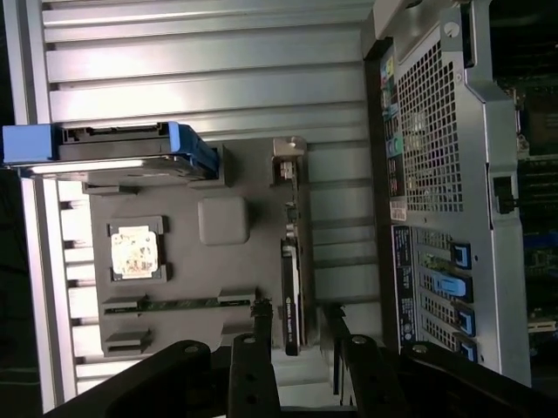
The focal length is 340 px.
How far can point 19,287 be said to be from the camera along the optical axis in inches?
45.93

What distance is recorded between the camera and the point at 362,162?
346 millimetres

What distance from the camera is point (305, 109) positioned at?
0.345 meters

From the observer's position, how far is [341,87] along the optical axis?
0.344 metres

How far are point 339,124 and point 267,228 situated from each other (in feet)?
0.420

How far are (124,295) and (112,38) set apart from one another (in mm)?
257

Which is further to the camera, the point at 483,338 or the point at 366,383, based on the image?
the point at 483,338

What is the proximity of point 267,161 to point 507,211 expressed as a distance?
0.214 meters

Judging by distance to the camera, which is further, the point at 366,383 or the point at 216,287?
the point at 216,287

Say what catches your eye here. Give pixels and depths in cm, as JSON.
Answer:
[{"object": "graphics card", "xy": [293, 279], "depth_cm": 26.8}]

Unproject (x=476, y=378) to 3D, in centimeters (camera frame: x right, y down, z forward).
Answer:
(5.0, 4.1, 8.5)

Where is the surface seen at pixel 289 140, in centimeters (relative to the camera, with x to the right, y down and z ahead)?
(0.8, -4.7, 22.2)

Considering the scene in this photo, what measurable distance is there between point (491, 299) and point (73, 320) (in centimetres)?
37.2

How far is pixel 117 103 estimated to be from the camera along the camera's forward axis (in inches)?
13.48

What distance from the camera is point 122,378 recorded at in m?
0.084

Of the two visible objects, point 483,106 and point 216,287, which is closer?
point 483,106

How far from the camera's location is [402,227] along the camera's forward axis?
13.12 inches

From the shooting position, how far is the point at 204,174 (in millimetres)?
279
